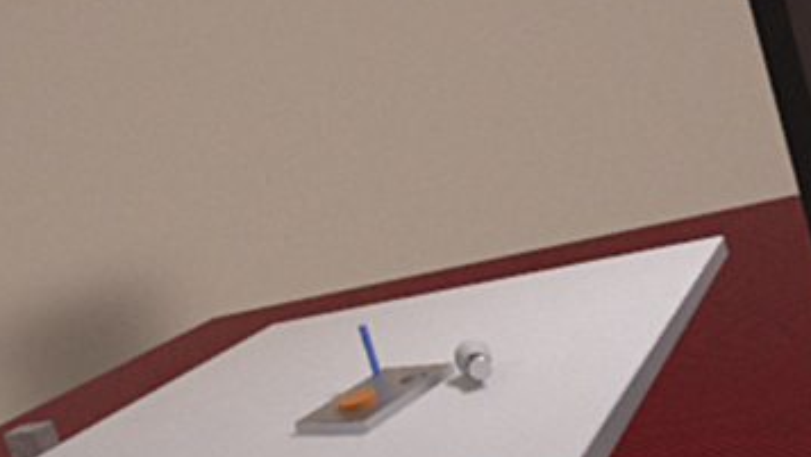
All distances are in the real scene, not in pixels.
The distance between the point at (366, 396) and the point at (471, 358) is 5 inches.
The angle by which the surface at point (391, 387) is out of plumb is 88 deg.
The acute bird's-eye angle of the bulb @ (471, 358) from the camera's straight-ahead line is 3 deg.
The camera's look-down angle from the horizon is 6 deg.
